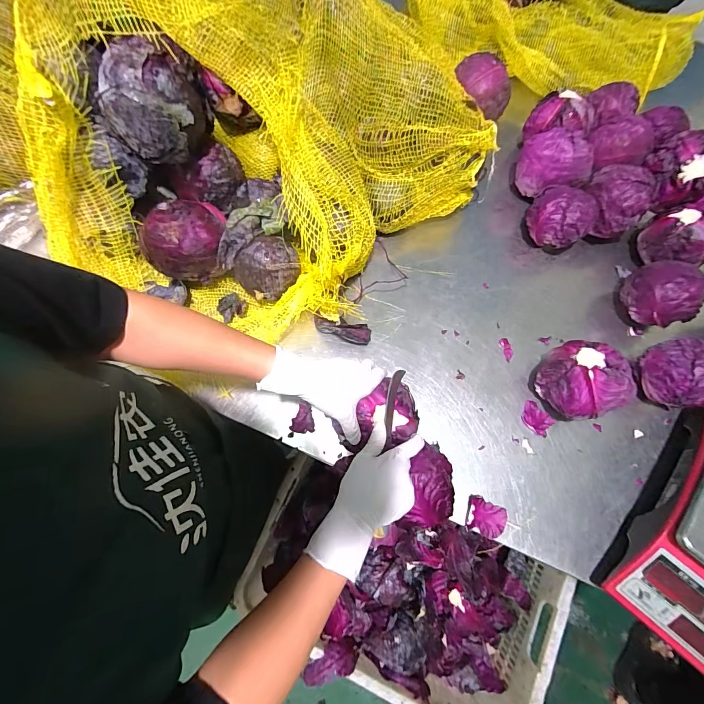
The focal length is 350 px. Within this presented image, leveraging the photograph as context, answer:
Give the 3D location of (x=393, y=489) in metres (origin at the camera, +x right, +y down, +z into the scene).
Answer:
(0.047, 0.154, 0.391)

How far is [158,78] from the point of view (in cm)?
44.2

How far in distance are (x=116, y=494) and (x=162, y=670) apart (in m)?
0.115

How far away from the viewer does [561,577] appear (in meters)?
0.662

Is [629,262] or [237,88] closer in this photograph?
[237,88]

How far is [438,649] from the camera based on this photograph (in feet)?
2.291

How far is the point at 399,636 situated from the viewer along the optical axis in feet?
2.069

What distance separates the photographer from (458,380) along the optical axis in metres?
0.569

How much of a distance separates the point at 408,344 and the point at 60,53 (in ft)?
2.066

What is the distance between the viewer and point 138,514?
9.94 inches

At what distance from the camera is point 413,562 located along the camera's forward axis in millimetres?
669

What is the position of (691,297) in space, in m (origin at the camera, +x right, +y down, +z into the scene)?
(0.509, -0.082, 0.522)

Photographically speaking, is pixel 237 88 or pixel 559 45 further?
pixel 559 45

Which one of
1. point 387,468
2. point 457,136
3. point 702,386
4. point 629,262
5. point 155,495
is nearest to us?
point 155,495

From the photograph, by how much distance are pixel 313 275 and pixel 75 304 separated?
331 millimetres

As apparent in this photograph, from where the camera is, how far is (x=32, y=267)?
26.0 centimetres

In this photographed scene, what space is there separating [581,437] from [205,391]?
590 millimetres

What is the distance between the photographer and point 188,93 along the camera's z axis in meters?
0.489

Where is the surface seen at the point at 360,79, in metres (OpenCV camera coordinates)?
(0.014, -0.481, 0.615)

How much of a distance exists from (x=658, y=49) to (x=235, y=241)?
0.888 metres

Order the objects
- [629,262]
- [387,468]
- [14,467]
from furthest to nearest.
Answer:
[629,262]
[387,468]
[14,467]

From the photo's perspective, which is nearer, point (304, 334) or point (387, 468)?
point (387, 468)

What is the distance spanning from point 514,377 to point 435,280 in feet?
0.703
